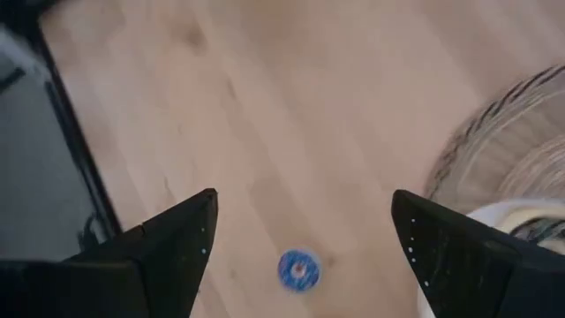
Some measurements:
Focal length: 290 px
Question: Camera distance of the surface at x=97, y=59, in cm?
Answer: Somewhere near 43.9 cm.

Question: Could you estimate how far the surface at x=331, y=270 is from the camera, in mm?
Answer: The camera is 325 mm from the surface at x=331, y=270.

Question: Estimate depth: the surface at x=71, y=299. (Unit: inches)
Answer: Around 1.6 in.

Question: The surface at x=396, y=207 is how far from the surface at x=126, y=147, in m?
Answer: About 0.410 m apart.

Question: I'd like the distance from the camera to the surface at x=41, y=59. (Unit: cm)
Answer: Around 45.8 cm.

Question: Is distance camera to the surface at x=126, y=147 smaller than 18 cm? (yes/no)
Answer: No

